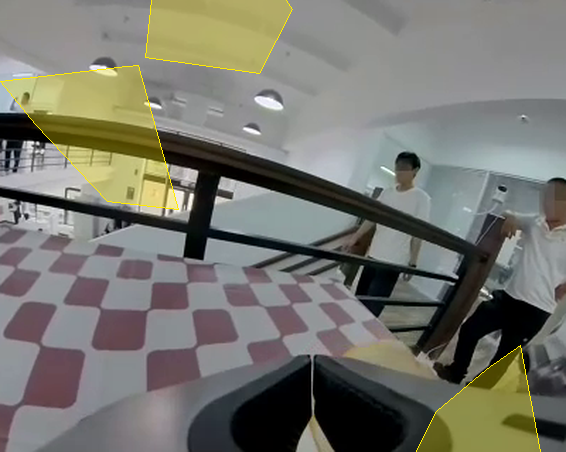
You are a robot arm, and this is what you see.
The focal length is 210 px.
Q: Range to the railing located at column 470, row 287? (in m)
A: 1.1
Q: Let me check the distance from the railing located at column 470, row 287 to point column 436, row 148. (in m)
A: 3.4
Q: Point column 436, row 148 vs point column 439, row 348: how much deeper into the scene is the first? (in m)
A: 2.2
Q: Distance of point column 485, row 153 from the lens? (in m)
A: 2.4
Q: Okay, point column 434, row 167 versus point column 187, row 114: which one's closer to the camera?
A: point column 434, row 167
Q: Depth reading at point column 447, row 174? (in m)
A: 3.2
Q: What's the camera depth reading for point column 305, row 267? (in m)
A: 2.2
